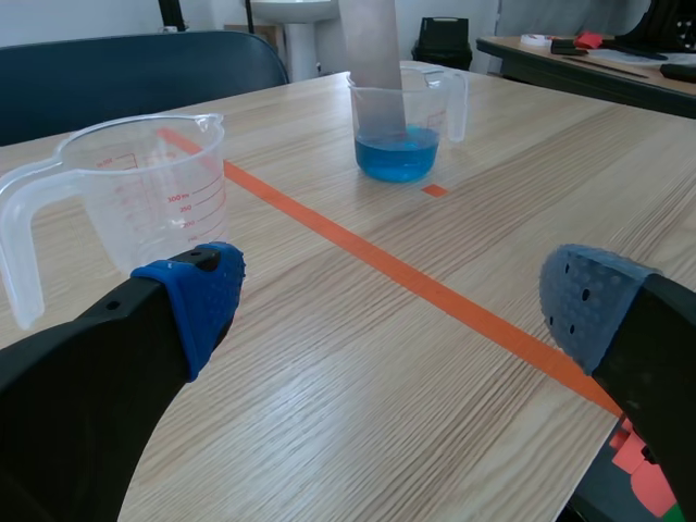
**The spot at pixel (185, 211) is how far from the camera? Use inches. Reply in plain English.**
It's about 9.6 inches away.

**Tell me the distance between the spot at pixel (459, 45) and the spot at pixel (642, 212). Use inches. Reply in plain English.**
Best guess: 105.2 inches.

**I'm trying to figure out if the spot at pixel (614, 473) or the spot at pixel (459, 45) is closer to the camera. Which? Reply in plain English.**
the spot at pixel (614, 473)

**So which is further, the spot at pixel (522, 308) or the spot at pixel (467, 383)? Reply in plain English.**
The spot at pixel (522, 308).

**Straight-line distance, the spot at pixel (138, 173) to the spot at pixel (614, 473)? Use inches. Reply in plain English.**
That's roughly 10.6 inches.

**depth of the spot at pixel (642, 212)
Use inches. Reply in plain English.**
I'd say 14.4 inches.

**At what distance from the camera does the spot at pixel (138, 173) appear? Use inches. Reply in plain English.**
I'd say 8.4 inches.

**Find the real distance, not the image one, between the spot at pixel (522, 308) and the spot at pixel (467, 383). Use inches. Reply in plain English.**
Around 2.9 inches, point to point.

